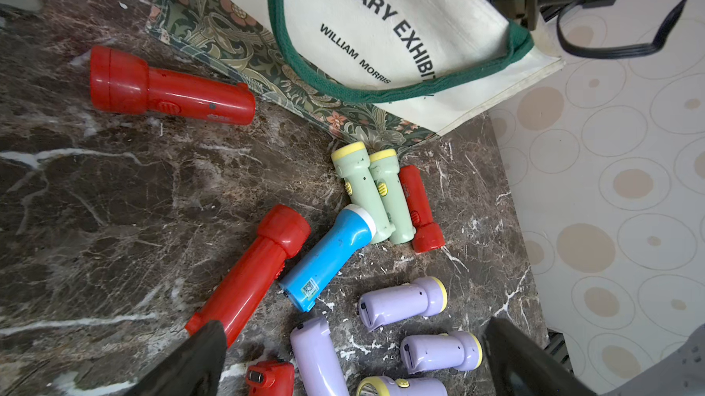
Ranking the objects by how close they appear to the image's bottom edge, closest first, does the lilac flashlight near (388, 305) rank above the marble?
yes
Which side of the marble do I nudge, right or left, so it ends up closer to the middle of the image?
left
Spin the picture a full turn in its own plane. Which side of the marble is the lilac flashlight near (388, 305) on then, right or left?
right
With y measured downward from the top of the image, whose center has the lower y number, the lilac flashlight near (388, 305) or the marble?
the marble
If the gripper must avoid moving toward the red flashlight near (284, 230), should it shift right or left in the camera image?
right
